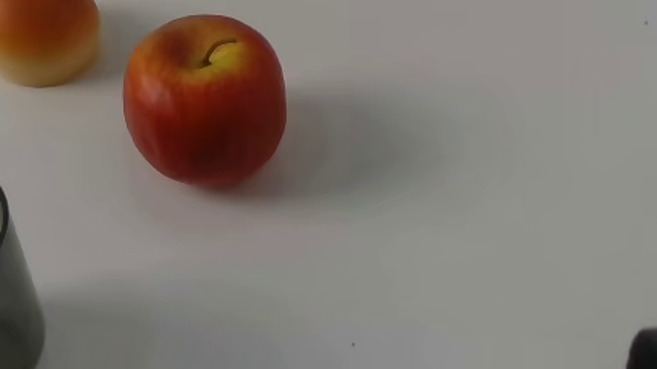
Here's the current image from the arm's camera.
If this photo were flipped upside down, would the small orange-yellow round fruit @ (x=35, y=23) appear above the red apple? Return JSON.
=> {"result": "no"}
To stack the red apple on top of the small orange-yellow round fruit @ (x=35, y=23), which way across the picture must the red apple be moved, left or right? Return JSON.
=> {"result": "left"}
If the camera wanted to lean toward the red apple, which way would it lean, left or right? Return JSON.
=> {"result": "left"}
